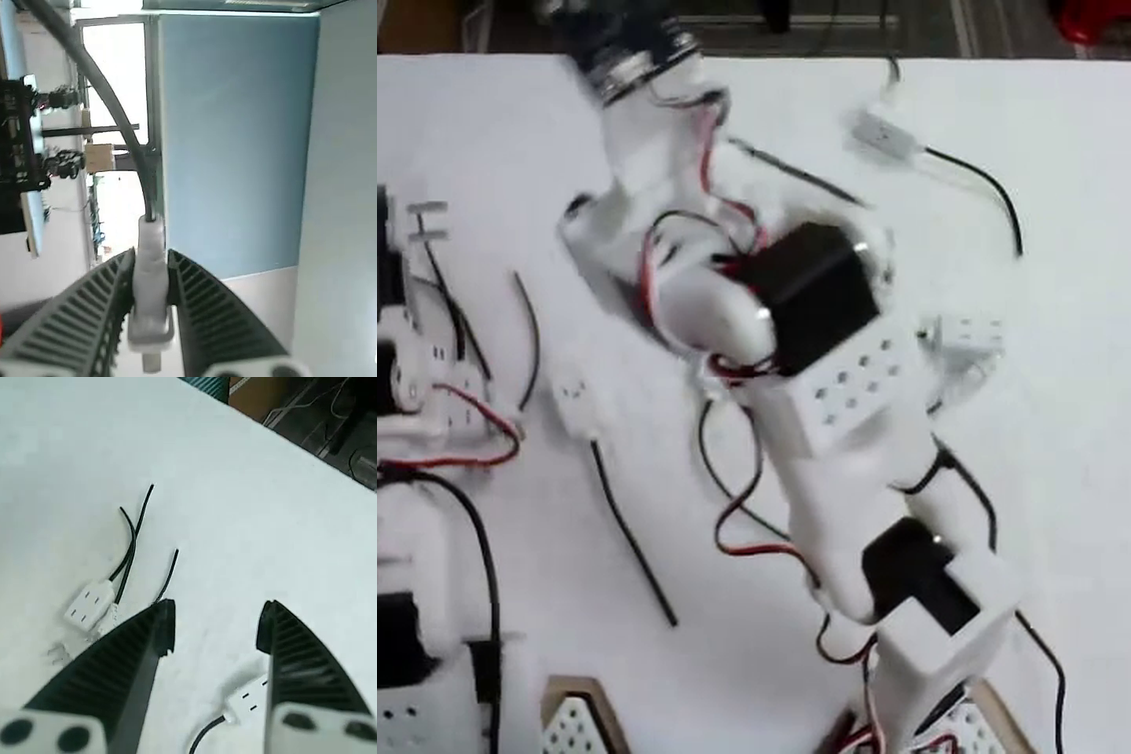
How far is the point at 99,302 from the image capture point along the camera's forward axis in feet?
0.32

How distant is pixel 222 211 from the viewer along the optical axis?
1.54 meters

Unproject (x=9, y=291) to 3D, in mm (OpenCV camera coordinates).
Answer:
(-977, 563, 1880)

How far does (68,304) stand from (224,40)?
4.514ft

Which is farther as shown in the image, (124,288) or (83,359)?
(124,288)

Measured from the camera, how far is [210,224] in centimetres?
154.7

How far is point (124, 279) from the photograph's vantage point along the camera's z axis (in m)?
0.11

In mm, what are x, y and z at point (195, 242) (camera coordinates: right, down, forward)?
(32, 236, 1558)

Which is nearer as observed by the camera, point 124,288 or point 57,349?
point 57,349

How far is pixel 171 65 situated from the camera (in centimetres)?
131.5

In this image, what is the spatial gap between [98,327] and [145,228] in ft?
0.13

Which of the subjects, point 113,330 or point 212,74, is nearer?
point 113,330

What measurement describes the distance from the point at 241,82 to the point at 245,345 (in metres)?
1.39

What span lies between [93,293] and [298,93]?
1501 millimetres

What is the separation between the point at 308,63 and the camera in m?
1.44

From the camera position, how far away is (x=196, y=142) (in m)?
1.41

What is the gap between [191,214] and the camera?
1.50 m

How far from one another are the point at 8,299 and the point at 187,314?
6.997ft

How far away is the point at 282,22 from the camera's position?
136.3cm

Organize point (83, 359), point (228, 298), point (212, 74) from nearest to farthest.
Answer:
point (83, 359) < point (228, 298) < point (212, 74)

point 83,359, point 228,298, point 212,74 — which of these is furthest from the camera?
point 212,74

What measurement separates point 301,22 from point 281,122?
1.233ft

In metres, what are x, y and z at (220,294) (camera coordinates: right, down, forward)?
(0.009, 0.031, 0.104)
